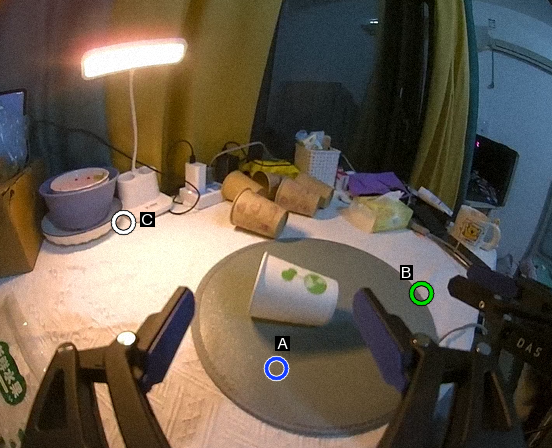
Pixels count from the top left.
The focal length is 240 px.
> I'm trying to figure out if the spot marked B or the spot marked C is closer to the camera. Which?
The spot marked B.
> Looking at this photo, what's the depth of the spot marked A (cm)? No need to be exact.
19cm.
